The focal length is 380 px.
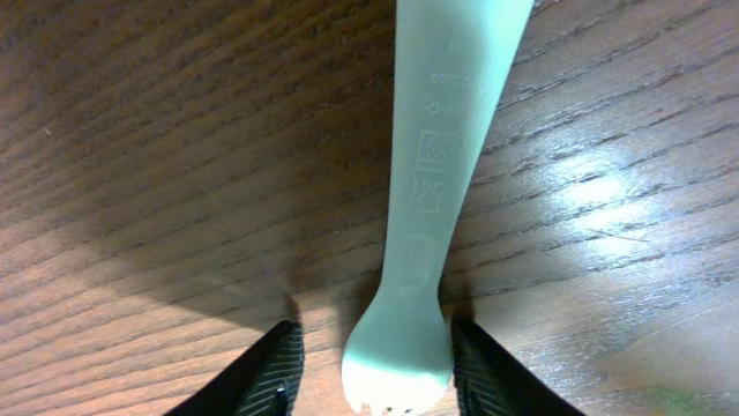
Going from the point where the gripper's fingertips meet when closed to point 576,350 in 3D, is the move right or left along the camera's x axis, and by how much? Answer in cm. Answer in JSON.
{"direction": "right", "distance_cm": 5.5}

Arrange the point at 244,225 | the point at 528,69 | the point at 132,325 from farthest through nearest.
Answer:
the point at 132,325, the point at 244,225, the point at 528,69

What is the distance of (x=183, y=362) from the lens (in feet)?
0.368

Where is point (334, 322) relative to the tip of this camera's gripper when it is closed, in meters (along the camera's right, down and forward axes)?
(-0.009, -0.004, 0.003)

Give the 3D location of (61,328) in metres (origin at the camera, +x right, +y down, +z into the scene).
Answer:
(-0.090, 0.035, 0.108)

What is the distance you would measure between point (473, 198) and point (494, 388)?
0.115ft

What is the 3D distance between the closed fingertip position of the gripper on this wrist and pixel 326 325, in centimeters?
1.2

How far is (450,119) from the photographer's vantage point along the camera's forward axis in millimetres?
64

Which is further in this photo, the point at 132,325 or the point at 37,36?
the point at 132,325

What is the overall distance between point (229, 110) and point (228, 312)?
55mm

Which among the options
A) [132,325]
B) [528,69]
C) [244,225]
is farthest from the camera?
[132,325]

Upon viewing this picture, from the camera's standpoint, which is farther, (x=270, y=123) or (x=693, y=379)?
(x=693, y=379)

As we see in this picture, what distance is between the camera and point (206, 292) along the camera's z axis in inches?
3.76

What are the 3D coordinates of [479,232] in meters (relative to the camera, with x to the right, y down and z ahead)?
(0.023, 0.005, 0.080)

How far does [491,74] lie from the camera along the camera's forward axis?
0.198 feet

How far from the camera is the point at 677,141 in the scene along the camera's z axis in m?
0.067

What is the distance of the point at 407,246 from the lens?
7.8 cm

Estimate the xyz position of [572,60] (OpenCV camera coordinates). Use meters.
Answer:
(0.033, -0.024, 0.061)

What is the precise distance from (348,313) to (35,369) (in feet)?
0.355

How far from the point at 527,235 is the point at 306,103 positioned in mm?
53

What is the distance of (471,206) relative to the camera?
0.077 m

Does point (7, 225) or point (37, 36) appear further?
point (7, 225)

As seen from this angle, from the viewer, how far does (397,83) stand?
6.2cm

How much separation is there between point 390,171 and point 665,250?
61mm

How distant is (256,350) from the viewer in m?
0.076

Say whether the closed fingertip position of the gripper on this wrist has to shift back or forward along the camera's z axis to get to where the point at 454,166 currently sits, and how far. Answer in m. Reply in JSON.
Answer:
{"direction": "back", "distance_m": 0.027}
